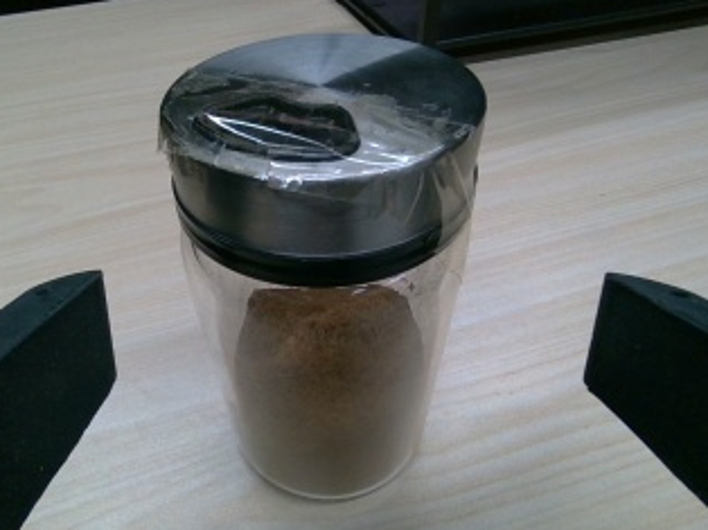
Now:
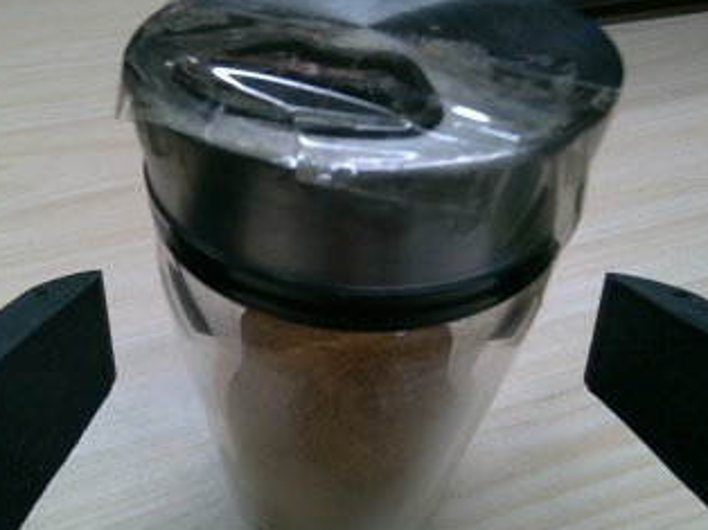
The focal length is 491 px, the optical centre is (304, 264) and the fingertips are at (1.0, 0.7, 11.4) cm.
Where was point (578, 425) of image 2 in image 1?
[535, 395]
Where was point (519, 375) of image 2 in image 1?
[487, 356]
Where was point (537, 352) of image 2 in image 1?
[503, 336]
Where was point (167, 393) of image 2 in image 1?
[186, 376]
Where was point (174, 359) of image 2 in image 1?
[191, 349]
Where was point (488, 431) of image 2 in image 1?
[457, 401]
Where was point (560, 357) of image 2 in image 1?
[522, 339]
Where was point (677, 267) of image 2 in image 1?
[630, 261]
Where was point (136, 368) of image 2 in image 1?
[159, 357]
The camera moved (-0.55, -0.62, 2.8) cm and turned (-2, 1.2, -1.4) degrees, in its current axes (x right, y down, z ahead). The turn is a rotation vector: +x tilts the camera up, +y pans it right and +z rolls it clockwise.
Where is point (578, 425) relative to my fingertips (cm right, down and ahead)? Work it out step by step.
Same point in image 1: (535, 395)
Lens distortion: small
With the camera's turn undone = (535, 395) rotated by (2, -1.2, 1.4) degrees = (518, 381)
Parallax in x = 518 − 578 = -60 px
Pixels from centre = 518 − 304 = 214 px
Depth = (focal length × move right − pixels from centre × move ahead) / parallax = (491 × (-0.55) − 214 × 2.8) / (-60) = (-270.05 − 599.2) / (-60) = -869.25 / (-60) = 14.5 cm
Right of the camera = (x − centre x) × depth / focal length = (578 − 304) × 14.5 / 491 = 8.1 cm
Down from the camera = (y − centre y) × depth / focal length = (425 − 264) × 14.5 / 491 = 4.8 cm
From the fingertips = (right, down, depth) − fingertips = (8.1, 4.8, 14.5) − (1.0, 0.7, 11.4) = (7.1, 4.1, 3.1) cm
Is that point where the fingertips would close? no
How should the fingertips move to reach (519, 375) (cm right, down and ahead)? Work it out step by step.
Same point in image 1: (487, 356)
Lens distortion: small
With the camera's turn undone = (487, 356) rotated by (2, -1.2, 1.4) degrees = (472, 342)
Parallax in x = 472 − 519 = -47 px
Pixels from centre = 472 − 304 = 168 px
Depth = (focal length × move right − pixels from centre × move ahead) / parallax = (491 × (-0.55) − 168 × 2.8) / (-47) = (-270.05 − 470.4) / (-47) = -740.45 / (-47) = 15.8 cm
Right of the camera = (x − centre x) × depth / focal length = (519 − 304) × 15.8 / 491 = 6.9 cm
Down from the camera = (y − centre y) × depth / focal length = (375 − 264) × 15.8 / 491 = 3.6 cm
From the fingertips = (right, down, depth) − fingertips = (6.9, 3.6, 15.8) − (1.0, 0.7, 11.4) = (5.9, 2.9, 4.4) cm
Is that point where the fingertips would close? no
